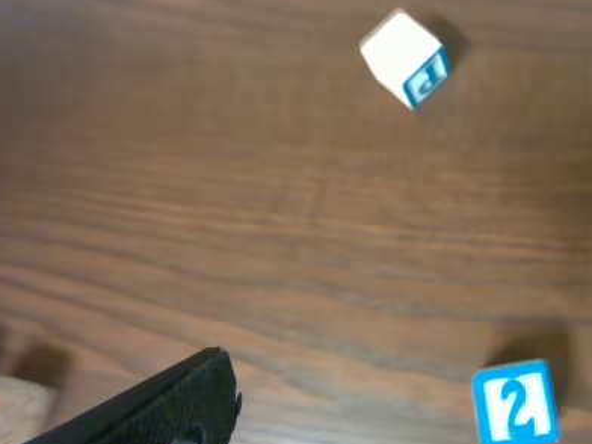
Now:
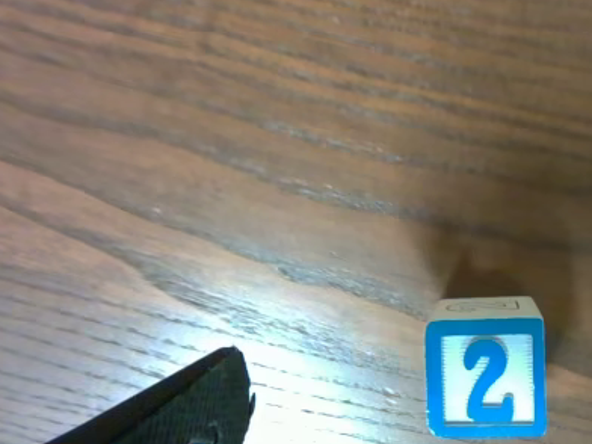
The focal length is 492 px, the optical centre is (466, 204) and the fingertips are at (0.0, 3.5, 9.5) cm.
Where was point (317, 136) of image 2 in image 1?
[389, 272]
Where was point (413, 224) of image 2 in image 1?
[456, 321]
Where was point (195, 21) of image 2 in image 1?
[306, 211]
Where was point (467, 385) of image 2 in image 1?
[504, 414]
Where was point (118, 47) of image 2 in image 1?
[261, 233]
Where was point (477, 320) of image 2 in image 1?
[506, 368]
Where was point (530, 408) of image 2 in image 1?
[546, 425]
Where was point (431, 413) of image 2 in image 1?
[482, 436]
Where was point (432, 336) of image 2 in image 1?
[477, 383]
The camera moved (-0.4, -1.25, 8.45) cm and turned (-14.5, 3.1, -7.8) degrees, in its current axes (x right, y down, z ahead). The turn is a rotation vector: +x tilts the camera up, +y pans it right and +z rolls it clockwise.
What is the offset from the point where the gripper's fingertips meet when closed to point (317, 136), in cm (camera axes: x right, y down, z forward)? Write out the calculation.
Same point in image 1: (389, 272)
Lens distortion: small
With the camera's turn undone = (389, 272) rotated by (14.5, -3.1, 7.8) degrees = (361, 134)
Disparity in x = 361 - 317 = 44 px
Pixels from centre = 361 - 466 = -105 px
Depth = (focal length * move right - pixels from centre * move ahead) / disparity = (492 * (-0.4) - (-105) * 8.45) / 44 = (-196.8 - (-887.25)) / 44 = 690.45 / 44 = 15.7 cm
Right of the camera = (x - centre x) * depth / focal length = (317 - 466) * 15.7 / 492 = -4.8 cm
Down from the camera = (y - centre y) * depth / focal length = (136 - 204) * 15.7 / 492 = -2.2 cm
Offset = (right, down, depth) - fingertips = (-4.8, -2.2, 15.7) - (0.0, 3.5, 9.5) = (-4.8, -5.7, 6.2) cm
Between the fingers? no
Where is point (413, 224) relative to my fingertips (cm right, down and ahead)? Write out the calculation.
Same point in image 1: (456, 321)
Lens distortion: small
With the camera's turn undone = (456, 321) rotated by (14.5, -3.1, 7.8) degrees = (423, 191)
Disparity in y = 191 - 224 = -33 px
Pixels from centre = 191 - 204 = -13 px
Depth = (focal length * move down - pixels from centre * move ahead) / disparity = (492 * (-1.25) - (-13) * 8.45) / (-33) = (-615 - (-109.85)) / (-33) = -505.15 / (-33) = 15.3 cm
Right of the camera = (x - centre x) * depth / focal length = (413 - 466) * 15.3 / 492 = -1.6 cm
Down from the camera = (y - centre y) * depth / focal length = (224 - 204) * 15.3 / 492 = 0.6 cm
Offset = (right, down, depth) - fingertips = (-1.6, 0.6, 15.3) - (0.0, 3.5, 9.5) = (-1.6, -2.9, 5.8) cm
Between the fingers? no
